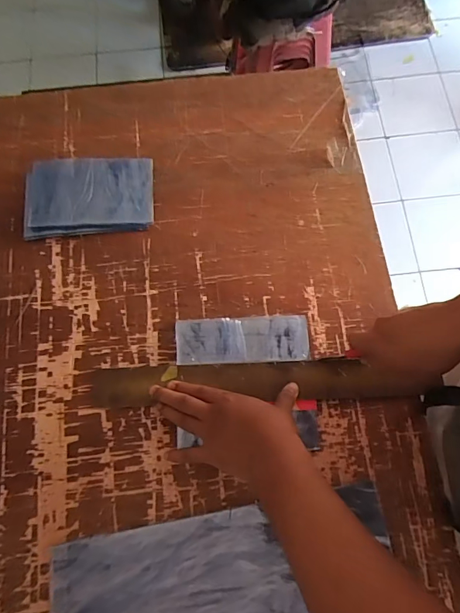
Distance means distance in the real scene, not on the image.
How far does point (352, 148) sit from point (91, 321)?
463 mm

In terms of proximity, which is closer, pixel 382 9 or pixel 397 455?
pixel 397 455

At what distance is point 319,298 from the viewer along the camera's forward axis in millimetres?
543

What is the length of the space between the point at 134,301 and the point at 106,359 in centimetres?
8.5

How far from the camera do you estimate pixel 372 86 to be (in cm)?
177.9

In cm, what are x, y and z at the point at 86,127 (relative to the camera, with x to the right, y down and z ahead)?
(-22.2, -27.6, 61.6)

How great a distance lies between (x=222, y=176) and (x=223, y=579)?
516 millimetres

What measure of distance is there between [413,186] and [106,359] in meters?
1.524

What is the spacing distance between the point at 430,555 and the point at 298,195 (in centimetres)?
48.5

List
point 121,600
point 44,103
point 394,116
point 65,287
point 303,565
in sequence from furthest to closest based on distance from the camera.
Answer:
point 394,116 > point 44,103 > point 65,287 > point 121,600 > point 303,565

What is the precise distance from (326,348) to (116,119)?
46.7 cm

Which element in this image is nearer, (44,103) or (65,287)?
(65,287)

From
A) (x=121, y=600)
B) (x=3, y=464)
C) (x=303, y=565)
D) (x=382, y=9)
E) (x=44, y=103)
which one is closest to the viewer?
(x=303, y=565)

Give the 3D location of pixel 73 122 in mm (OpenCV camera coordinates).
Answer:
(-243, -287, 620)

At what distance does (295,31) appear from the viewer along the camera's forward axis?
1142mm

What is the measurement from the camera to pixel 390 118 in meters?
1.747

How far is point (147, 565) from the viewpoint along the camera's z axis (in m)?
0.442

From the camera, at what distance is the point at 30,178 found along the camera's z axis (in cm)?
56.8

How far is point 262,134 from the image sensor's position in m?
0.614

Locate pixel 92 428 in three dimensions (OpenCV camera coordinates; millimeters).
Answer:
(-168, 150, 491)

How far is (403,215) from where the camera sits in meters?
1.577

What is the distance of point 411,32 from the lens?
186.2 cm

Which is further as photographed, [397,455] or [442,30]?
[442,30]
